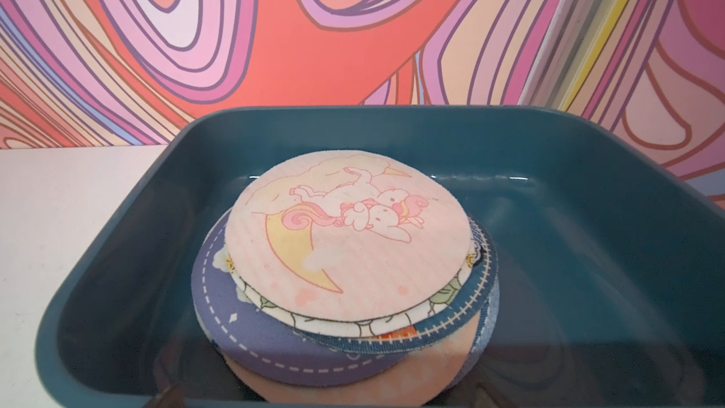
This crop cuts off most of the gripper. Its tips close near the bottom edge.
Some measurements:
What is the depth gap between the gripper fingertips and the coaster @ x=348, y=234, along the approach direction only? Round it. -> Approximately 12 centimeters.
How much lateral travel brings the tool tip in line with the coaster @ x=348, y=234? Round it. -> Right: 1 centimeter.
